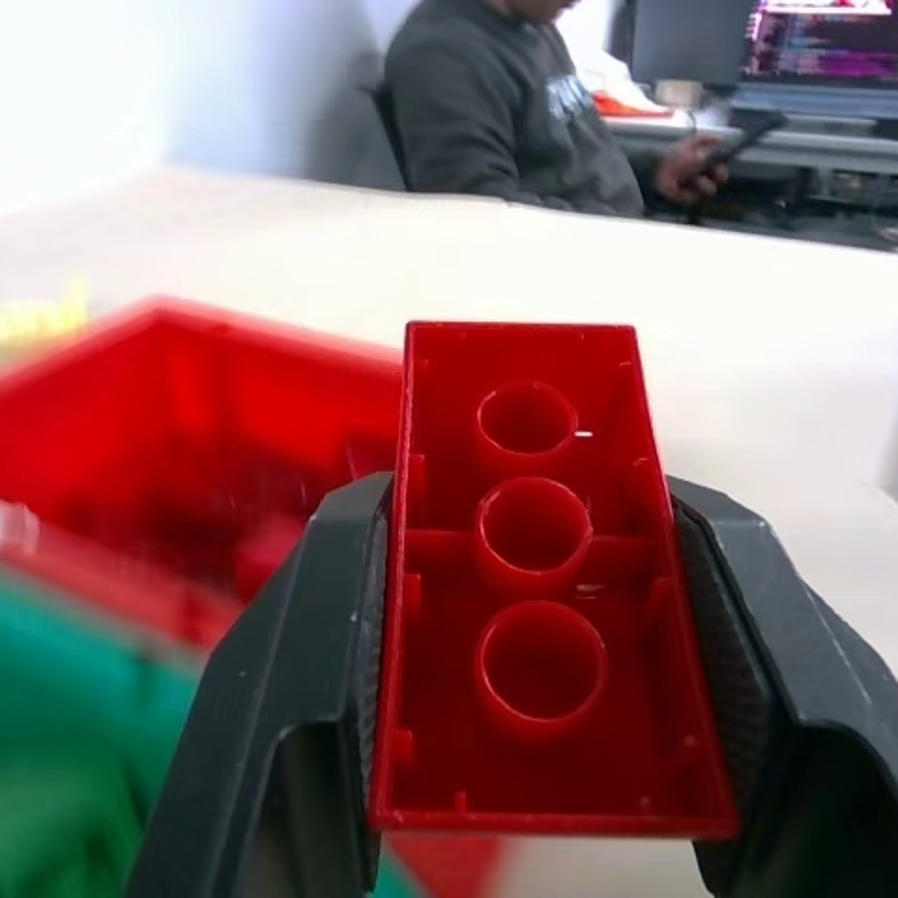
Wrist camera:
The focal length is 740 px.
1. How wide is the oblong red block, for grasping purposes in cm?
3.1
2. Find the distance between the person and the camera. In cm, please.
95.5
3. depth of the oblong red block
In cm, please.
8.2
